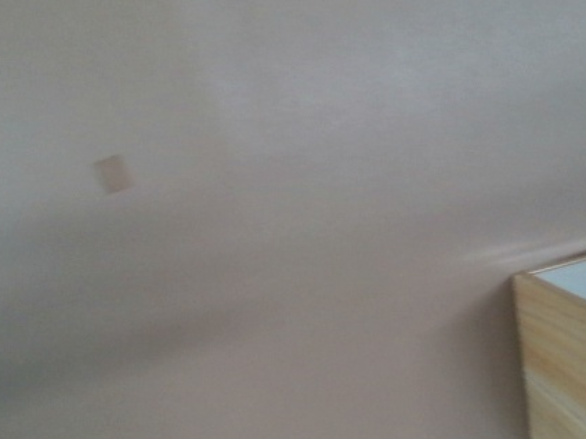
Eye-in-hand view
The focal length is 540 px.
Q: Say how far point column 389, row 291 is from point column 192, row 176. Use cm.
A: 21.7 centimeters
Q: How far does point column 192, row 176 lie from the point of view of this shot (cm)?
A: 48.3 centimeters
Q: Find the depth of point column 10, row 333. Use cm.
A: 48.3 centimeters
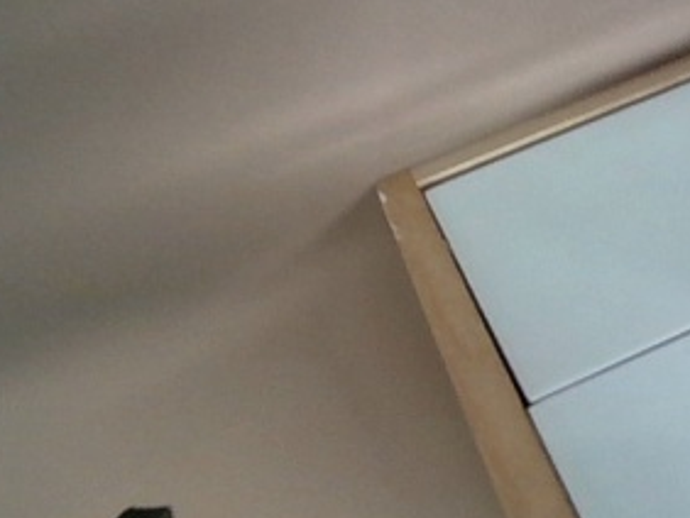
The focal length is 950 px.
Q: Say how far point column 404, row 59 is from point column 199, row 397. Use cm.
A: 13.2 centimeters
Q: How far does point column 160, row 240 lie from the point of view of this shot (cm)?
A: 30.0 centimeters
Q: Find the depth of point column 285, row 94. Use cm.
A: 28.1 centimeters
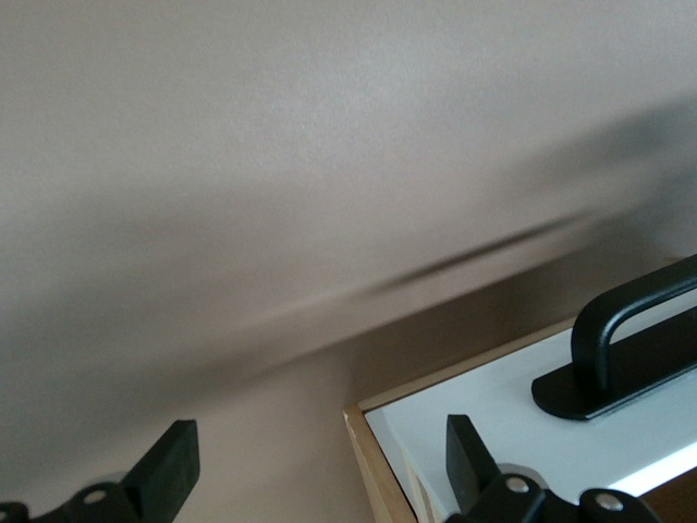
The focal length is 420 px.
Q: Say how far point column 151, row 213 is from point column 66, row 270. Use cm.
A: 5.9 centimeters
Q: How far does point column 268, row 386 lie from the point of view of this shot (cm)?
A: 29.7 centimeters
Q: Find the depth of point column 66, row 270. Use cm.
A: 24.5 centimeters
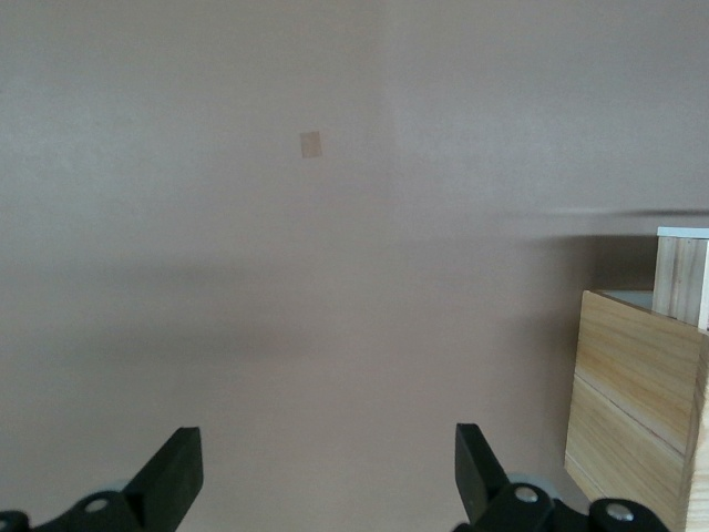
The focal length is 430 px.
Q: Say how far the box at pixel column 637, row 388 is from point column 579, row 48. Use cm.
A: 39.7 centimeters
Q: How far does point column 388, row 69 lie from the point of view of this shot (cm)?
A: 51.0 centimeters
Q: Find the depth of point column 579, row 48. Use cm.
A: 51.1 centimeters
